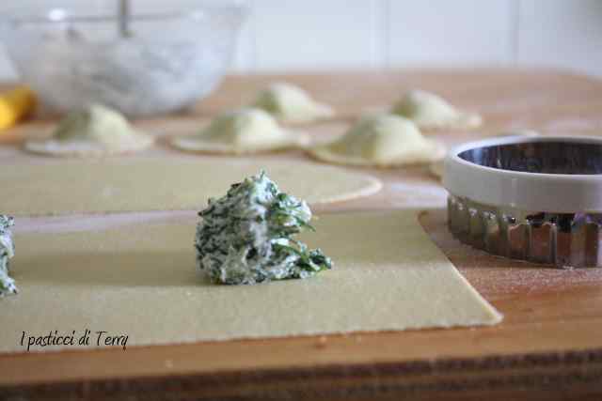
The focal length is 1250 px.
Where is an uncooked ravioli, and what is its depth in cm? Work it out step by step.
Location: (242, 134)
Edge pixels: (171, 141), (306, 135)
Span in pixels = sqrt((306 - 171)^2 + (141 - 135)^2) = 135 px
Physical span: about 6.9 cm
Depth = focal length * physical span / span in pixels = 1250 * 6.9 / 135 = 63.9 cm
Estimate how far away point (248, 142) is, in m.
0.63
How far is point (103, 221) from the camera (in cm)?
50.7
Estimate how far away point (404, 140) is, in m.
0.61
